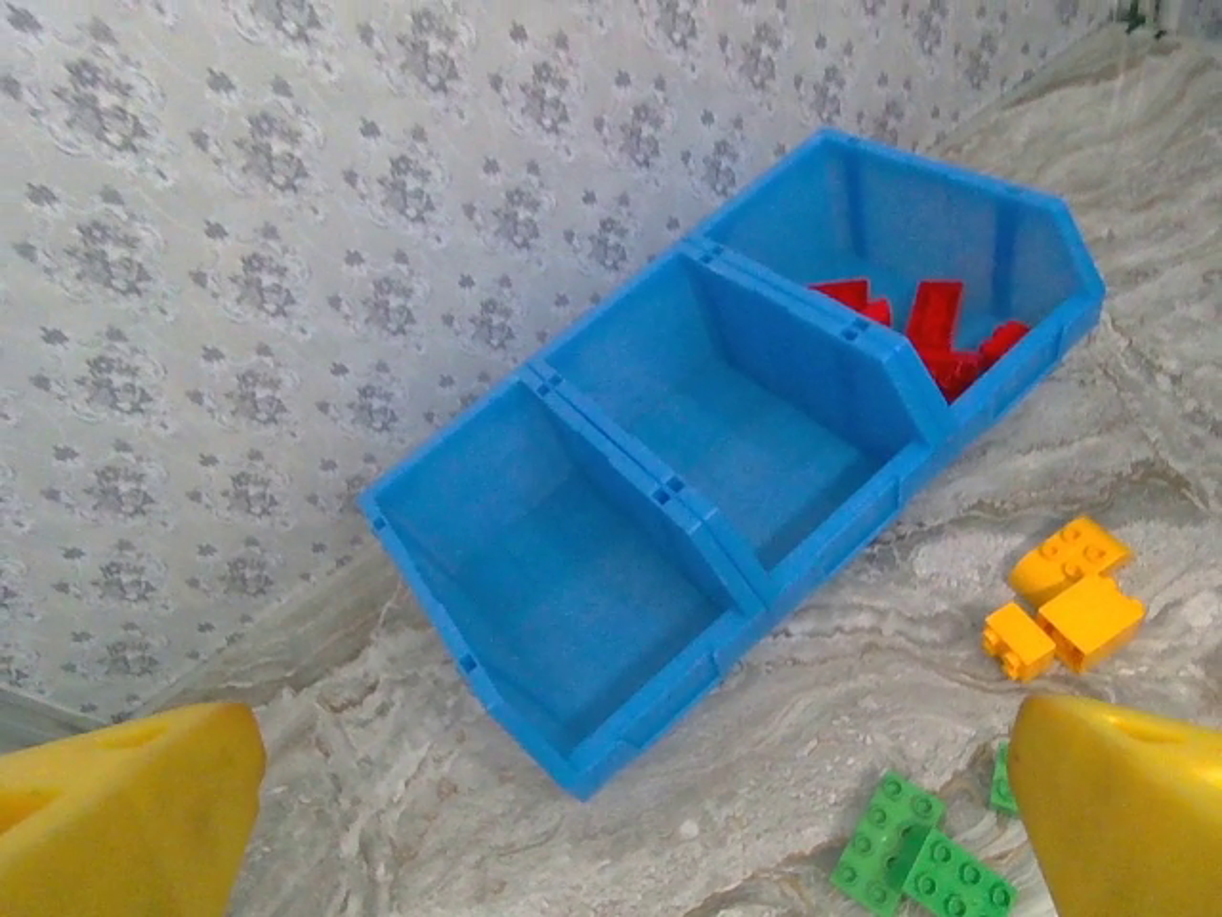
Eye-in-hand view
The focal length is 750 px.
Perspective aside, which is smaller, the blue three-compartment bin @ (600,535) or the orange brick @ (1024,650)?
The orange brick
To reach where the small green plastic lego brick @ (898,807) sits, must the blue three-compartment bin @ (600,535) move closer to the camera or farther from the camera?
Closer
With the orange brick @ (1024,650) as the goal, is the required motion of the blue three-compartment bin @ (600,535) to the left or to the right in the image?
Right
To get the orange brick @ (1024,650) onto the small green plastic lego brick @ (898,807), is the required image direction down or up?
Down
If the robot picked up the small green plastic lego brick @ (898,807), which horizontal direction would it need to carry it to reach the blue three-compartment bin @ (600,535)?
Left
